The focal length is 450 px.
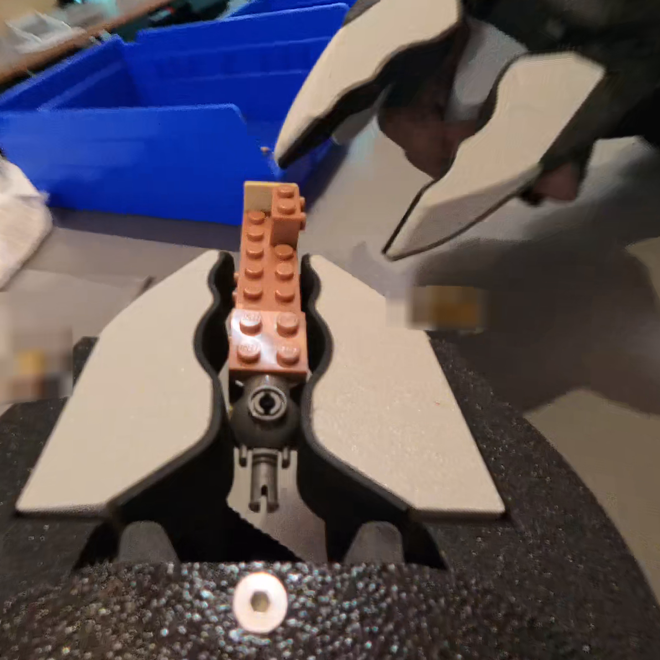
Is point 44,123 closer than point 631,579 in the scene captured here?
No

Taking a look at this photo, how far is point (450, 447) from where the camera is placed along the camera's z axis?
0.076m

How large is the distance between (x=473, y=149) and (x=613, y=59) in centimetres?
5.6

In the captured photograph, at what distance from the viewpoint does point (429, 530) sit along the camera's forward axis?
6.5cm

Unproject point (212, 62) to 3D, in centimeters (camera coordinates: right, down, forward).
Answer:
(-12.9, -29.1, 45.0)

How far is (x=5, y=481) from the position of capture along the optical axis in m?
0.060

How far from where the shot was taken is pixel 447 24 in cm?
16.2

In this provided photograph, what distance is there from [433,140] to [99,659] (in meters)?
0.222

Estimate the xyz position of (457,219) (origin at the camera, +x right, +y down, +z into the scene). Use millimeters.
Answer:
(41, -38, 157)

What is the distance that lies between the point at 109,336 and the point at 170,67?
504 mm

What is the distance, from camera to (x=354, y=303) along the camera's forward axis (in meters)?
0.106

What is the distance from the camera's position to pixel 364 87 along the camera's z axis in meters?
0.161

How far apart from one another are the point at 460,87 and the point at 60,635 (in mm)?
221

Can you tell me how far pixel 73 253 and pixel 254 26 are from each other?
284mm

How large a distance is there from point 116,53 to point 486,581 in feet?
1.953

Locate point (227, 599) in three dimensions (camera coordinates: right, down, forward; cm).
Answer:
(-1.2, 3.0, 5.0)

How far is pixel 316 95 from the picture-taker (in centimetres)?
15.8

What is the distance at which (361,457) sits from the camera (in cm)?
7.2

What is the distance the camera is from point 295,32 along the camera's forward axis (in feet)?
1.341
